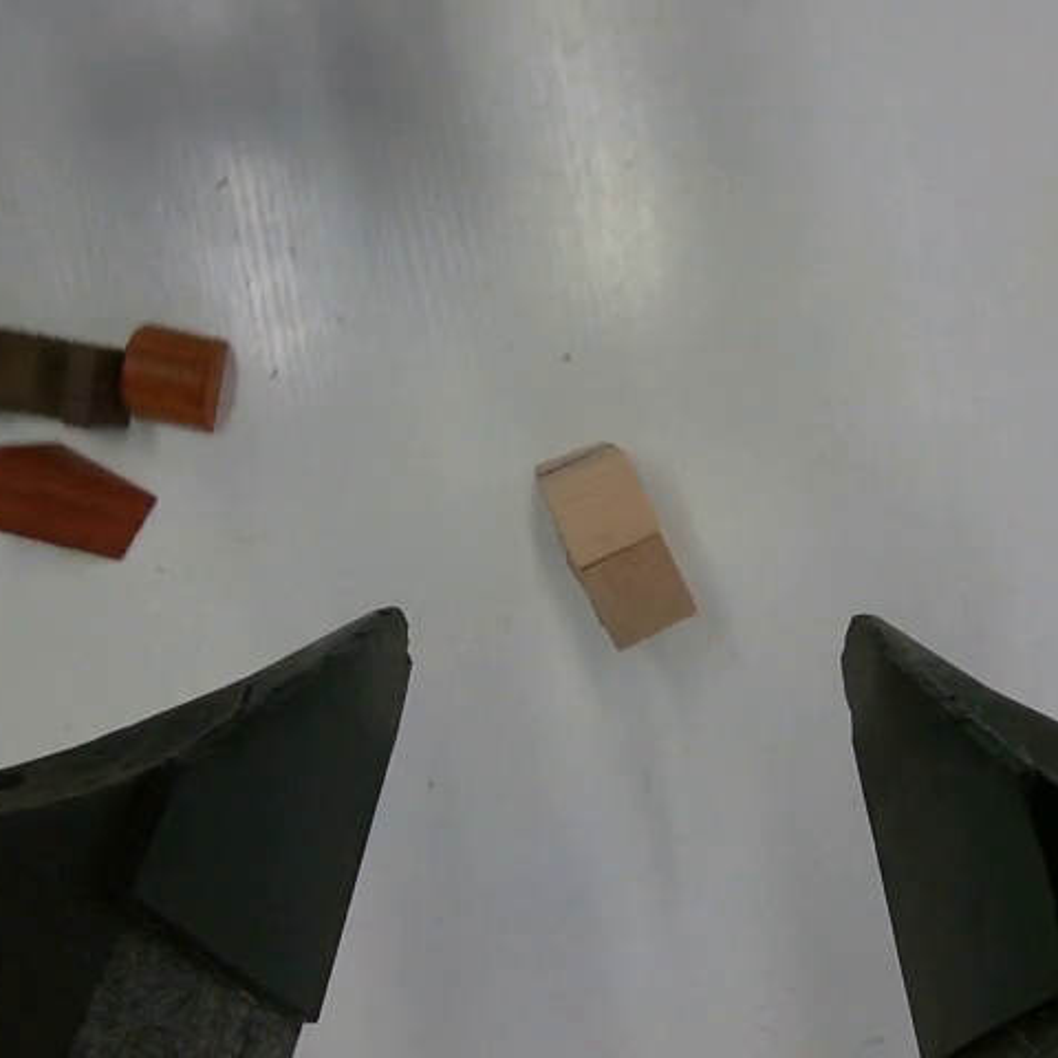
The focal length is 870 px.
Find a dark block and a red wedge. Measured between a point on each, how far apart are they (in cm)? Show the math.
Dark block: pixel (9, 366), depth: about 29.9 cm
Red wedge: pixel (54, 499), depth: about 30.4 cm
Difference across the image: about 4.7 cm
Depth difference = 30.4 - 29.9 = 0.5 cm
Distance = sqrt(difference across the image^2 + depth difference^2) = sqrt(4.7^2 + 0.5^2) = 4.7 cm
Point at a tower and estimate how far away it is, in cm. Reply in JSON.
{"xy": [618, 547], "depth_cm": 27.9}
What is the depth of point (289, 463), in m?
0.334
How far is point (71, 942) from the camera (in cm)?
6.5
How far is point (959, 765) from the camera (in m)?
0.091
